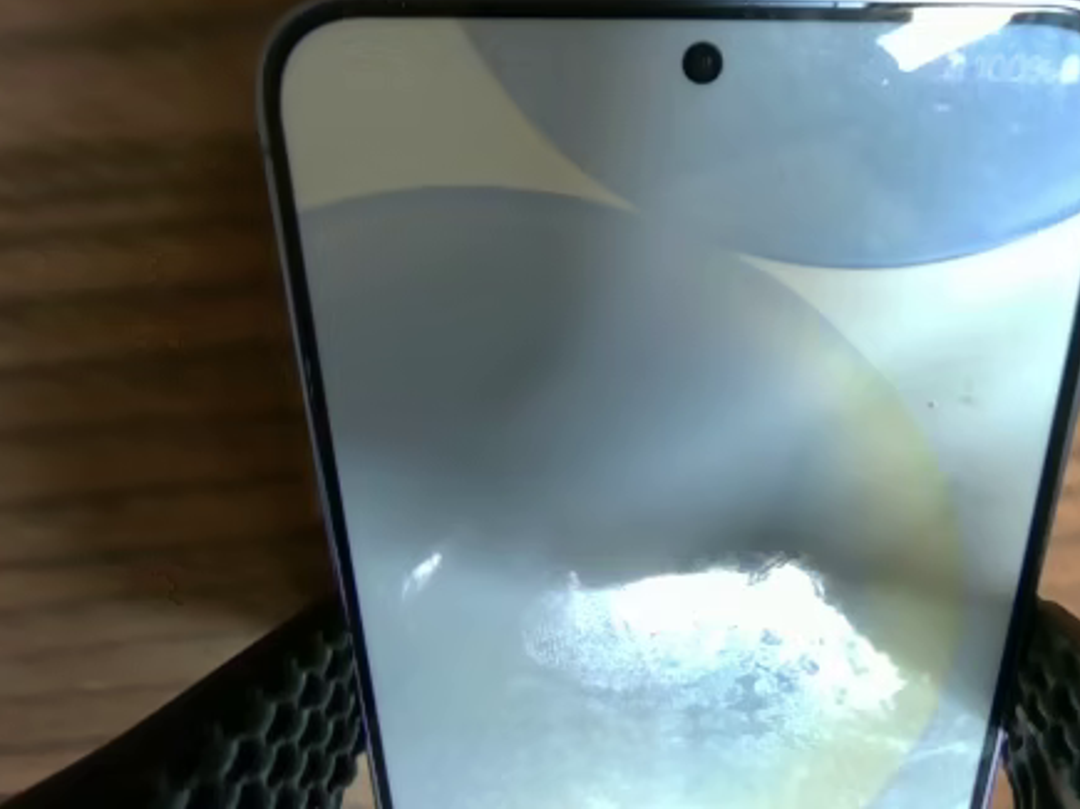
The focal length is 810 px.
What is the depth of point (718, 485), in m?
0.08
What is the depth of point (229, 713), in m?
0.07
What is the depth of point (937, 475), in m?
0.08
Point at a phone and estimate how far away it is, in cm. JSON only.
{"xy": [701, 227], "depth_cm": 7.0}
